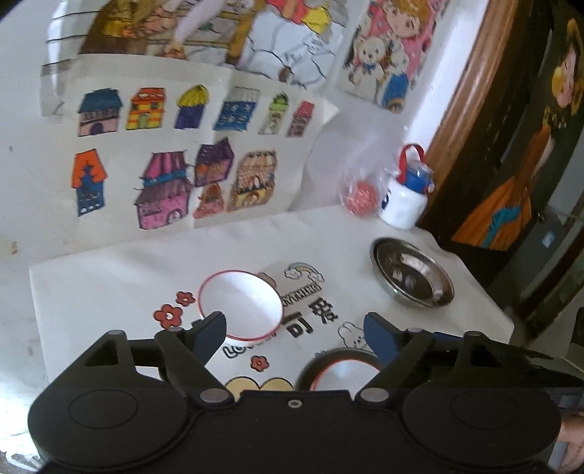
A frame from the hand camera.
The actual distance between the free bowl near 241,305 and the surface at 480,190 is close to 88.5cm.
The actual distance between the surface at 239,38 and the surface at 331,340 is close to 36.9cm.
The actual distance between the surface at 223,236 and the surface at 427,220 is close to 57.4cm.
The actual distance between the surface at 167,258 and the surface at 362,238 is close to 35.6cm.
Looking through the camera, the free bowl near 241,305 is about 29.2cm away.
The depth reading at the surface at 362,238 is 51.9cm.
